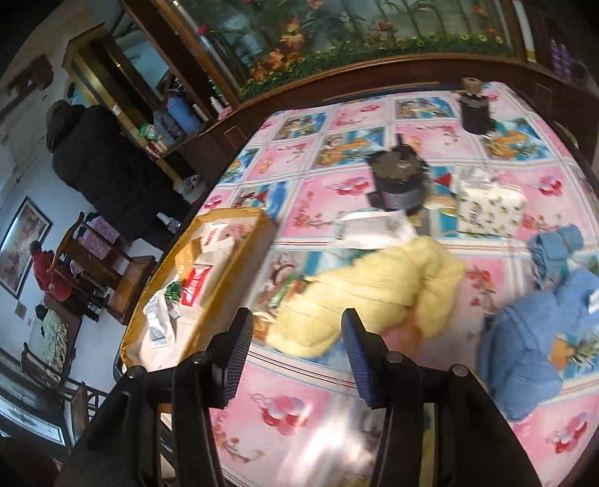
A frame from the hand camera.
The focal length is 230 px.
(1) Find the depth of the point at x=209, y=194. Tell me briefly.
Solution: Close to 47.9 centimetres.
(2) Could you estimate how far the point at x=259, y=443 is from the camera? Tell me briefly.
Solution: Maybe 15.8 centimetres.
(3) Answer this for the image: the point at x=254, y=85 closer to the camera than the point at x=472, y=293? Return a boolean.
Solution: false
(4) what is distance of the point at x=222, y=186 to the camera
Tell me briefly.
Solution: The point at x=222, y=186 sits about 46.4 centimetres away.
